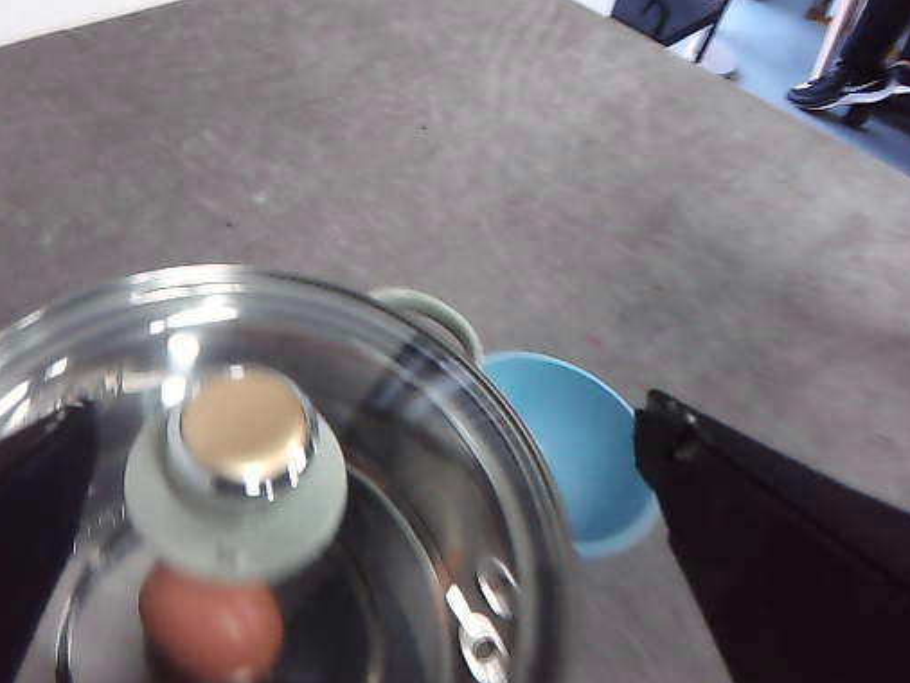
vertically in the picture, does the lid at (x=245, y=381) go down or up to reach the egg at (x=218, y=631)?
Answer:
Down
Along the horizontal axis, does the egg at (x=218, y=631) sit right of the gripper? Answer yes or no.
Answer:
No
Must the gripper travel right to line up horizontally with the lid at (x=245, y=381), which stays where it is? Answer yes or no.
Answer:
No
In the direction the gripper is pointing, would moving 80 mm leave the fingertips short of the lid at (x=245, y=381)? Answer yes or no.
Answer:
Yes
